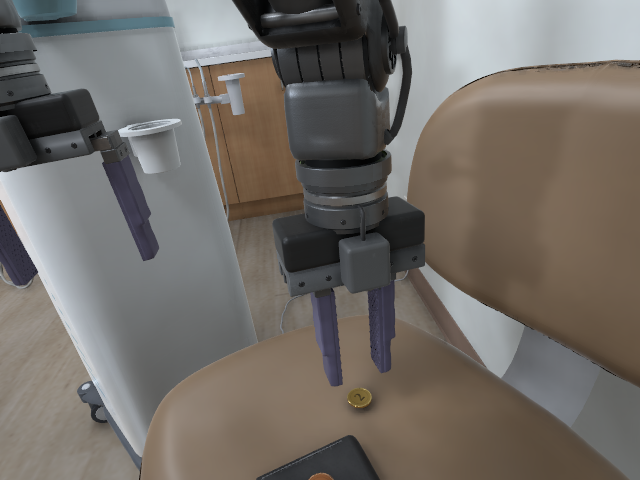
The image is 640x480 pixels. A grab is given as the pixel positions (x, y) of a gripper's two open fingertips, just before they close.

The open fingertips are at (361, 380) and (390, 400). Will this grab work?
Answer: No

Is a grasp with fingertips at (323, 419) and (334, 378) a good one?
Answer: No

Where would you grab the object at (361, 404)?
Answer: [[336, 402], [382, 399]]

